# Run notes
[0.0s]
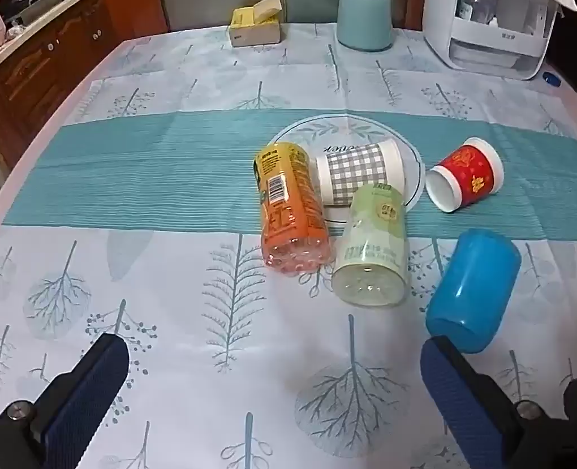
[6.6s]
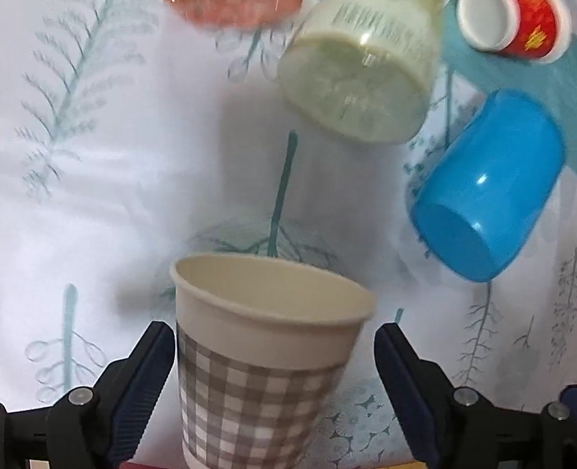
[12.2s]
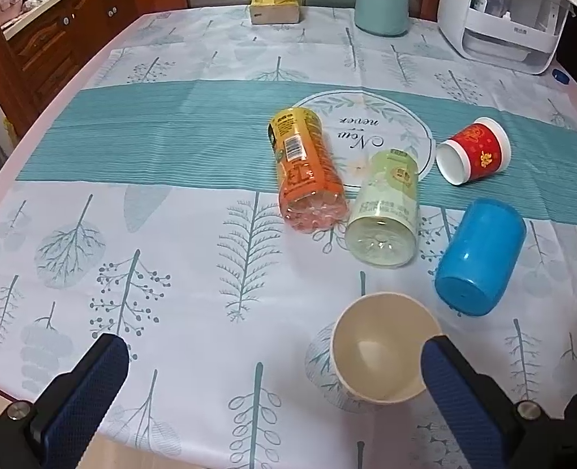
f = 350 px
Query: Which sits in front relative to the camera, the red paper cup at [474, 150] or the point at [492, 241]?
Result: The point at [492, 241].
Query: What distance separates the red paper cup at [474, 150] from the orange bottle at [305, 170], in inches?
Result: 8.2in.
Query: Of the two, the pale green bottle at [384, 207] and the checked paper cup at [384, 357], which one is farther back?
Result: The pale green bottle.
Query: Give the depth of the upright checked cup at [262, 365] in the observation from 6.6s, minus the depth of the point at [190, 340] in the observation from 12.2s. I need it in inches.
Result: -8.4in.
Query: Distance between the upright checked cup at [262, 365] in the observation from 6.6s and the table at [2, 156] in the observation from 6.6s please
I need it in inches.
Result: 6.0in.
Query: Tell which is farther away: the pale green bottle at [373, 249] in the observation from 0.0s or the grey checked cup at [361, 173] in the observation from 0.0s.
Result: The grey checked cup.
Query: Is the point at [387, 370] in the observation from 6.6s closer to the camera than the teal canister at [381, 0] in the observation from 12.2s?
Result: Yes.
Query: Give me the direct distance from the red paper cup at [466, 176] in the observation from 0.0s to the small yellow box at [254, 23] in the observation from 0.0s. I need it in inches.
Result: 21.6in.
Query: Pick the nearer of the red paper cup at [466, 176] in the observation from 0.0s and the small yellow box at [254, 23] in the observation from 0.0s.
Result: The red paper cup.
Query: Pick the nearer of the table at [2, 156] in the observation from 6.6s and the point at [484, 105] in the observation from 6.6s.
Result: The table at [2, 156] in the observation from 6.6s.
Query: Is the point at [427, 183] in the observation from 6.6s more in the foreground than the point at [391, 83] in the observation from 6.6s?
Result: No.
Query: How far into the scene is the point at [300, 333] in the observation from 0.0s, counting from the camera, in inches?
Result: 12.0in.
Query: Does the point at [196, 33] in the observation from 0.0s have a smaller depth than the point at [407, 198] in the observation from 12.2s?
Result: No.
